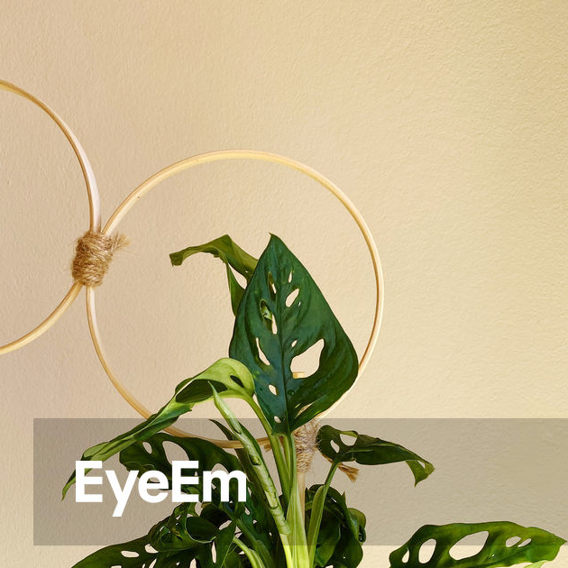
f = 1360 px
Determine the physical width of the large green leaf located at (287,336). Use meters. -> 0.067 m
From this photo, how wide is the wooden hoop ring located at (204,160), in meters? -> 0.176 m
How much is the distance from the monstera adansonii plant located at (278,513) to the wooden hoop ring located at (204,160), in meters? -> 0.223 m
